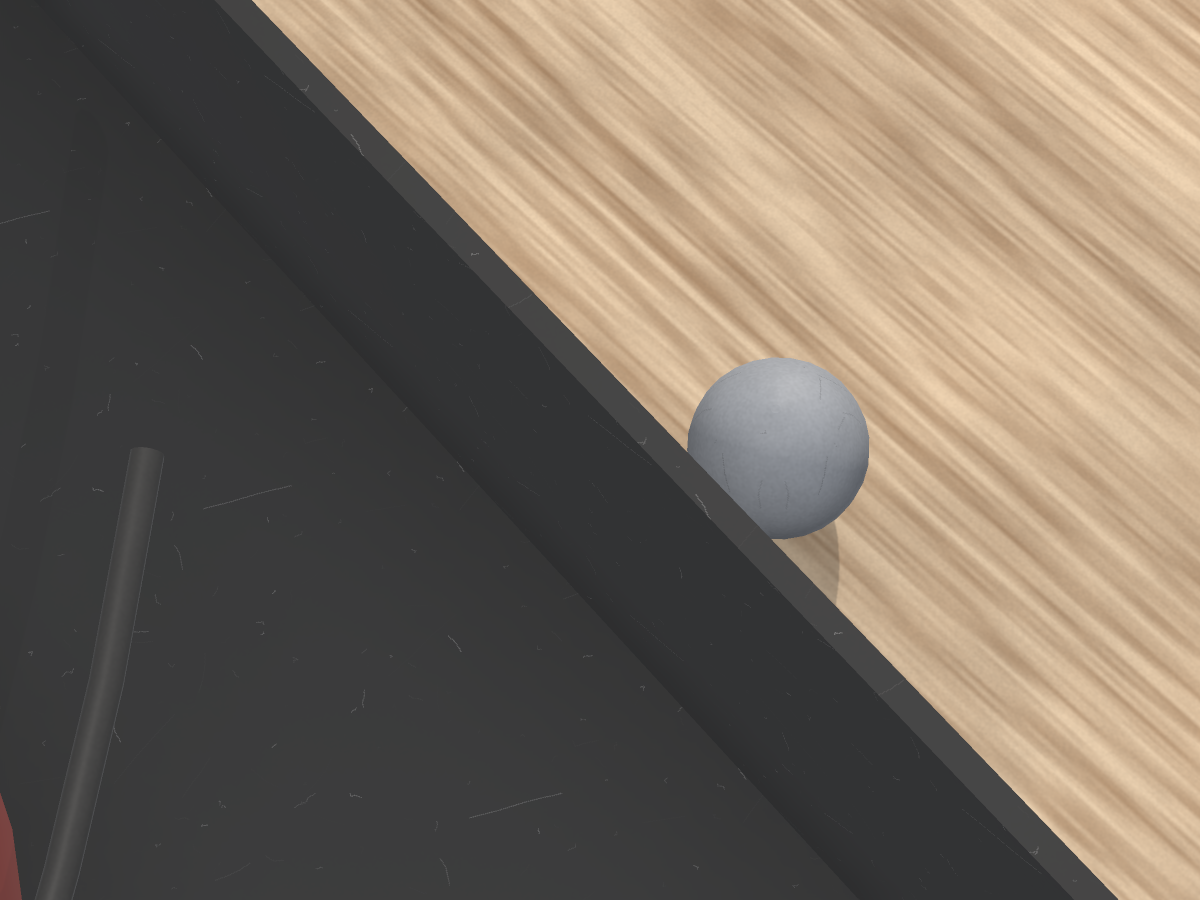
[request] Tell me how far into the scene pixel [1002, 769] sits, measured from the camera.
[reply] 20.2 in
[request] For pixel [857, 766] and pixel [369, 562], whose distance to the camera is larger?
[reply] Pixel [369, 562]
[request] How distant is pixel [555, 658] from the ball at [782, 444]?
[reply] 2.4 in
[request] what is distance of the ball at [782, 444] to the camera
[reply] 20.0 in
